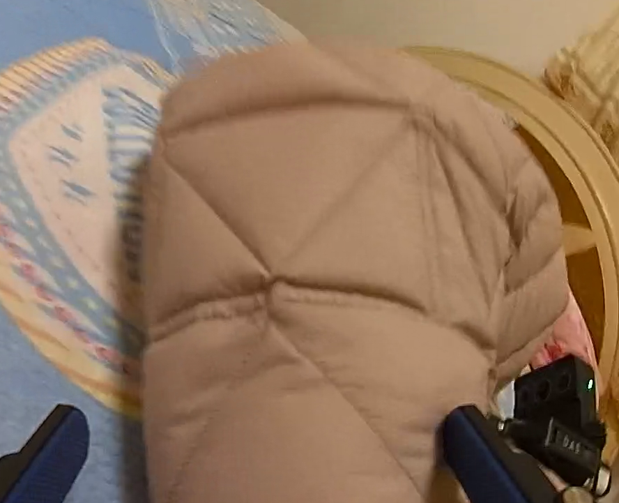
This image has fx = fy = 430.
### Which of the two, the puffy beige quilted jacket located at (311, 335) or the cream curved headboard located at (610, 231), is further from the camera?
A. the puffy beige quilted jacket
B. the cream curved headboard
B.

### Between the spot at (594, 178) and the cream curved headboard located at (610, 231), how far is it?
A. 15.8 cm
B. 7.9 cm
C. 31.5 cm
A.

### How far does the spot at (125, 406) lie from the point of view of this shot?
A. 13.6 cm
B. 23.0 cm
A.

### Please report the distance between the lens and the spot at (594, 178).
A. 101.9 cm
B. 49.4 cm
A.

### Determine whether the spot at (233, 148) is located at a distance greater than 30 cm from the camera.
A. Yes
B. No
B.

